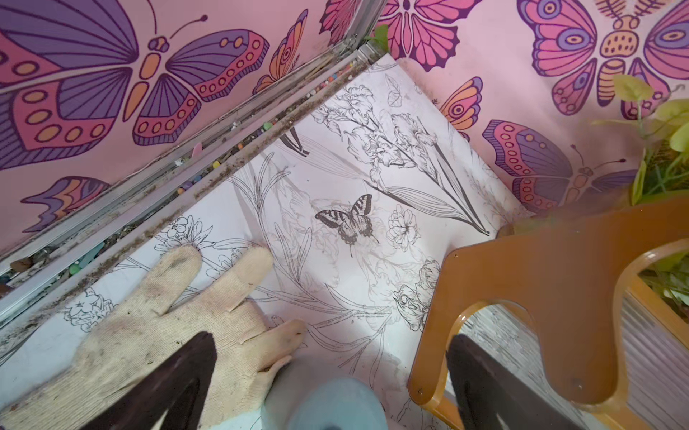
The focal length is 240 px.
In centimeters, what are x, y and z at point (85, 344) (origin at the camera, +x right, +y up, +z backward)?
(-18.9, -9.6, -18.3)

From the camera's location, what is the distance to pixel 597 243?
0.20m

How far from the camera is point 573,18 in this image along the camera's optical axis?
12.89 inches

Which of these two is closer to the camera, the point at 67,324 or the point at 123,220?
the point at 67,324

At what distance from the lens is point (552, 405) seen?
1.143 ft

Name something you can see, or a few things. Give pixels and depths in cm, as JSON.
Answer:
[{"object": "blue-grey canister", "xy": [332, 402], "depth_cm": 15.8}, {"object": "cream work glove", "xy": [167, 316], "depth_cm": 20.6}]

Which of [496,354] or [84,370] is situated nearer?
[84,370]

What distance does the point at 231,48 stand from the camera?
0.856ft

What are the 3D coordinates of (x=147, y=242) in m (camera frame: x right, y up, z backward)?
(-0.173, -0.028, -0.224)

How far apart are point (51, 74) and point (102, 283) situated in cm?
14.8

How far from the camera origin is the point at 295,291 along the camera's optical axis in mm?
261

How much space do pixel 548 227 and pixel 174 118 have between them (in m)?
0.41

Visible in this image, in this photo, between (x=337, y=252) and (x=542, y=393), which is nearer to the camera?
(x=337, y=252)

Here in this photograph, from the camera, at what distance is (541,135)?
1.389ft

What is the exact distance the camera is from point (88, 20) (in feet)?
0.49

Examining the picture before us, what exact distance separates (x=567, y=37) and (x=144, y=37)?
1.679ft

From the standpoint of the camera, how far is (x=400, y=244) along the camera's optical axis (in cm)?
33.5

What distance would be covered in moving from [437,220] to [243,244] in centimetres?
28.6
